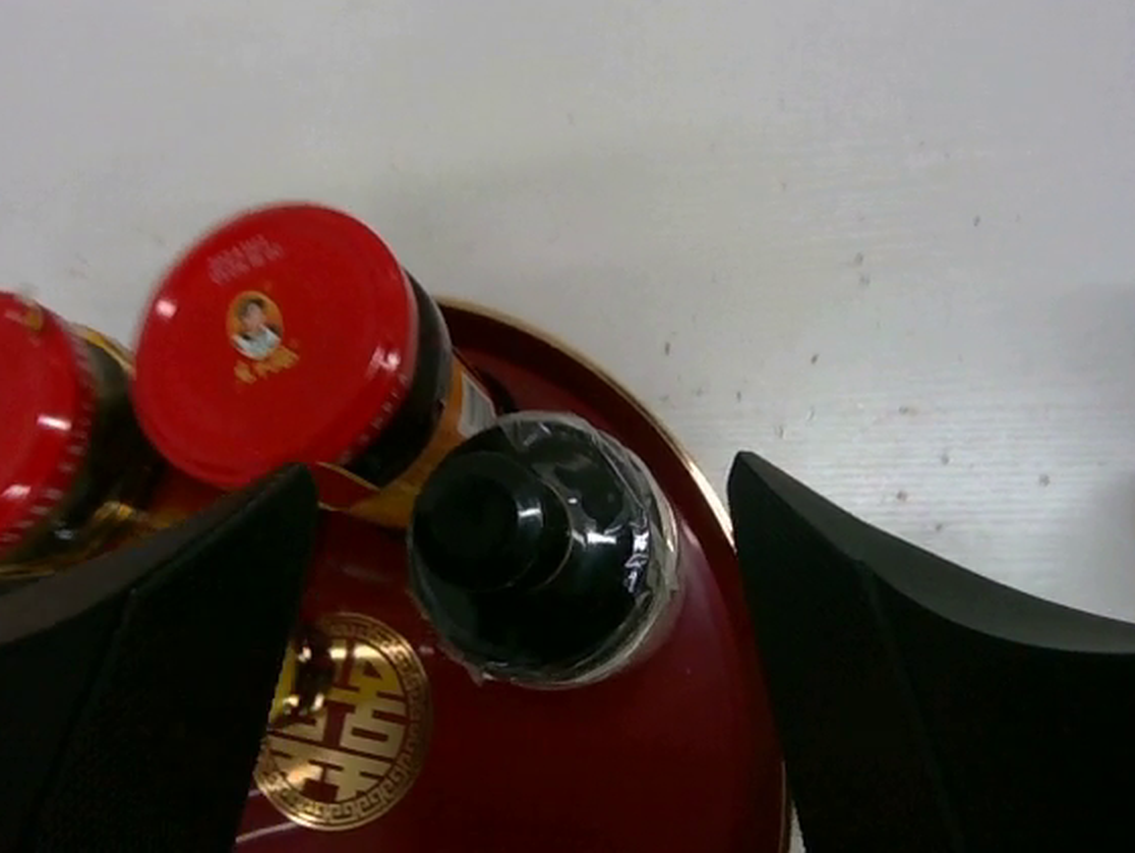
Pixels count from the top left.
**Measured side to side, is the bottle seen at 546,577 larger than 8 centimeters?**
No

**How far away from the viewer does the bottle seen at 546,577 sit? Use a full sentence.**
The bottle seen at 546,577 lies at roughly 14.7 centimeters from the camera.

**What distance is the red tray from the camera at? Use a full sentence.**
Measured from the camera, the red tray is 26.7 centimeters away.

